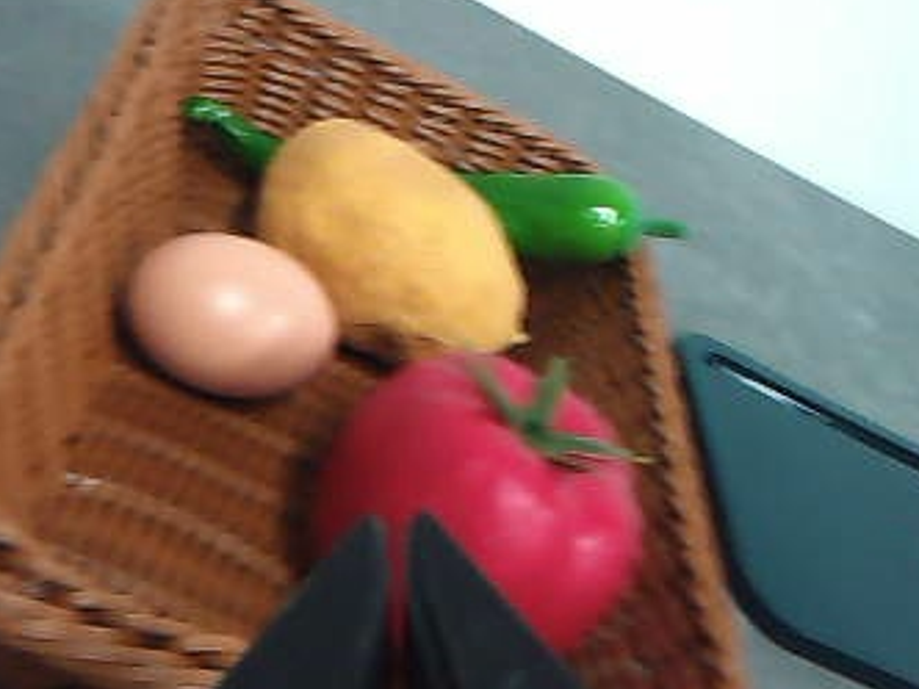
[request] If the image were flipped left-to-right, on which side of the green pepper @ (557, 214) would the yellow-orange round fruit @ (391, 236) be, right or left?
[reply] right
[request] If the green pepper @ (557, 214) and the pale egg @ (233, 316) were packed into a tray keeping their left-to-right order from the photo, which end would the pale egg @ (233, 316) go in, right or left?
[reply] left
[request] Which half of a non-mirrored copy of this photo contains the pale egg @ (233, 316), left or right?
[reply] left
